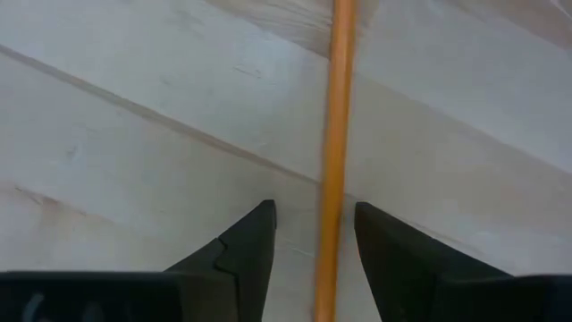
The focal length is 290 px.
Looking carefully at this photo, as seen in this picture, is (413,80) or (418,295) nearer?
(418,295)

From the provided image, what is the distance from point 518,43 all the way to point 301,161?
0.281ft

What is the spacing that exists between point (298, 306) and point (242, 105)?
6.7 cm

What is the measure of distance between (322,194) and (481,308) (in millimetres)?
53

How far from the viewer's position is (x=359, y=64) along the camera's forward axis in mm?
93

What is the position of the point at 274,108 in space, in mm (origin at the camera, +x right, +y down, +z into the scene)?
(-4, -17, 90)

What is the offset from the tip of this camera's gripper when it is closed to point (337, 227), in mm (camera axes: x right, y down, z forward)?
(6, 3, -15)

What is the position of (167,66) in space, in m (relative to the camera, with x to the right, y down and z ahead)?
(-0.035, -0.028, 0.086)

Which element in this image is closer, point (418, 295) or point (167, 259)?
point (418, 295)

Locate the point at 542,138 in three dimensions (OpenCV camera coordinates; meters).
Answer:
(0.091, -0.009, 0.102)

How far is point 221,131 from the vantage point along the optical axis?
89 mm

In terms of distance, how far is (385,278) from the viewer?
3.10 inches

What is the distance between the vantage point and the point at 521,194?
0.102 metres

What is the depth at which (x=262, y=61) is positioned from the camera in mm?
89

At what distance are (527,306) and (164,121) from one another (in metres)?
0.090

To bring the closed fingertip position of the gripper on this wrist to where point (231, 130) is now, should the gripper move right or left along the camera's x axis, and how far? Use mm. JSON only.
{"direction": "left", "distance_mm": 27}

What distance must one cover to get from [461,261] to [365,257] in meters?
0.029

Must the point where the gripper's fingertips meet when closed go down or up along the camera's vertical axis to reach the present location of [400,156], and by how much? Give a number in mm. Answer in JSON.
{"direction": "up", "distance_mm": 20}

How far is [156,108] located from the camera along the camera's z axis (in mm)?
86

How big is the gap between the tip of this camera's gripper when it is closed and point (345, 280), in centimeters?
2.6

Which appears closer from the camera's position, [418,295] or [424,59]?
[418,295]

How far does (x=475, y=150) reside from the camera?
0.099 m

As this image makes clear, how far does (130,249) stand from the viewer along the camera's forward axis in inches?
3.44

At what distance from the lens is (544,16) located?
0.100 metres
